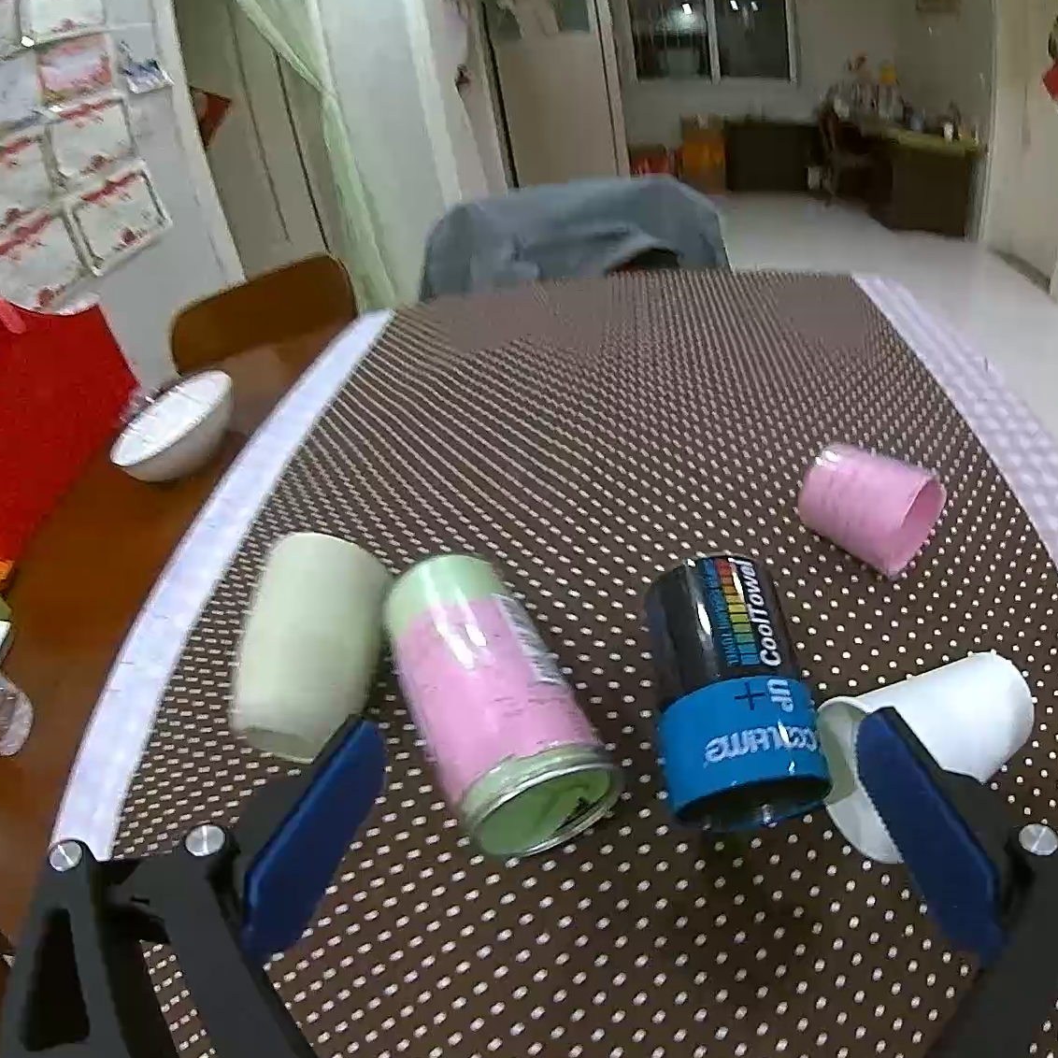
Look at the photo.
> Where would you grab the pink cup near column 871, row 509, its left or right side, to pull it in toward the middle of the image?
left
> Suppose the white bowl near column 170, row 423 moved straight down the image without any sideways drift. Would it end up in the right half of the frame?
no
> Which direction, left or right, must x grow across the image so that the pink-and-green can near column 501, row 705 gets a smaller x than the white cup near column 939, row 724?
right
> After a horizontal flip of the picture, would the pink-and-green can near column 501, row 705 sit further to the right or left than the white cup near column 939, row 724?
right
